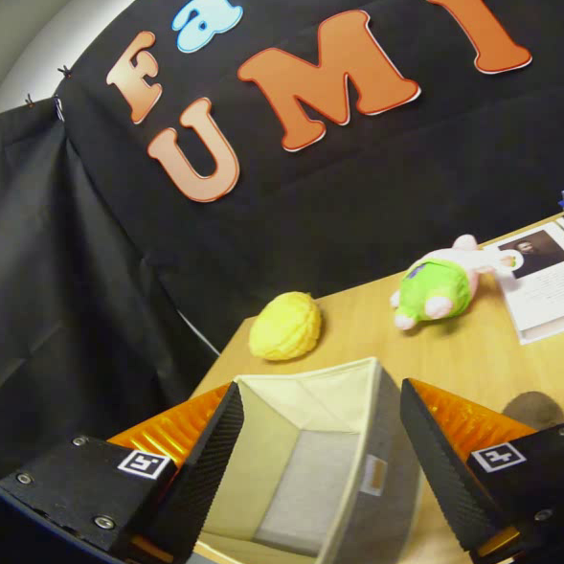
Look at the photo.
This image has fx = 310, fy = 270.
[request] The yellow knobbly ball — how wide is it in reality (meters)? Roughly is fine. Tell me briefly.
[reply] I'd say 0.15 m.
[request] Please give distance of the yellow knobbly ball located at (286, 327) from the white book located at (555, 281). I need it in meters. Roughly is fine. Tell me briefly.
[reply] Somewhere around 0.48 m.
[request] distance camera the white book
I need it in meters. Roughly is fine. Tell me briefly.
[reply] About 0.37 m from the camera.
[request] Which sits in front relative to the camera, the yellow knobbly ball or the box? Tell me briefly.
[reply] The box is in front.
